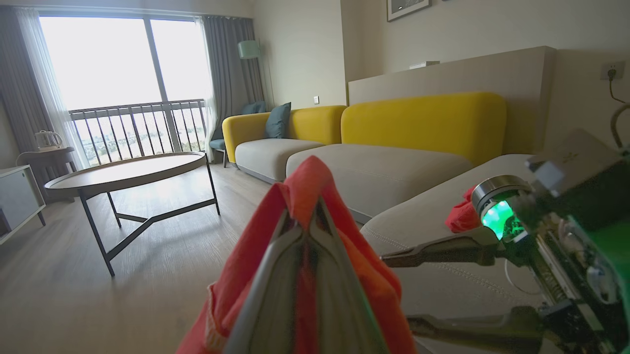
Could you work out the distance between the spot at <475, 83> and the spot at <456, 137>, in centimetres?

approx. 41 cm

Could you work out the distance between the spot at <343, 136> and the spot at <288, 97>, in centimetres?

approx. 143 cm

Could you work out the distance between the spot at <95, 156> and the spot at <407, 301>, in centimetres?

approx. 376 cm

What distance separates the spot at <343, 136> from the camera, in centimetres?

approx. 207 cm

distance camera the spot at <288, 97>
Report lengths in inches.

approx. 125 in

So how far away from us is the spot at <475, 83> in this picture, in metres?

approx. 1.41 m

